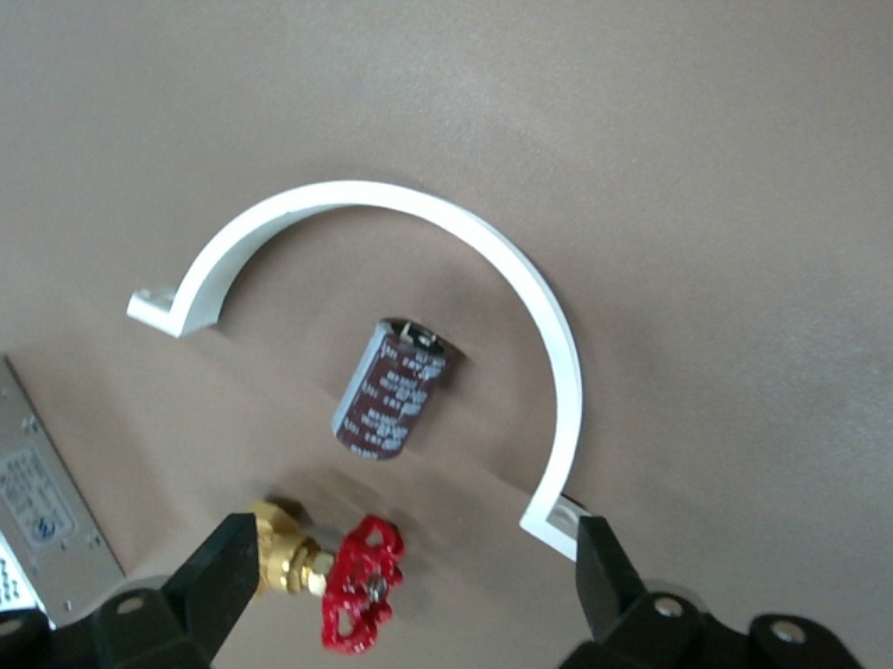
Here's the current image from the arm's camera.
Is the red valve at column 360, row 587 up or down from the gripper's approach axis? Down
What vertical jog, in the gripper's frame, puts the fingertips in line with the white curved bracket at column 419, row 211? Up: 103 mm
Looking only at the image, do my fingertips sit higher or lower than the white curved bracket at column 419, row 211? Lower
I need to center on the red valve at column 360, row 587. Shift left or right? Left
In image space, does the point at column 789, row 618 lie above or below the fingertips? Below
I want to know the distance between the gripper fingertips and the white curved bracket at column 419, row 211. 106 mm
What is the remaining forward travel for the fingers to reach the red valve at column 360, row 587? 32 mm
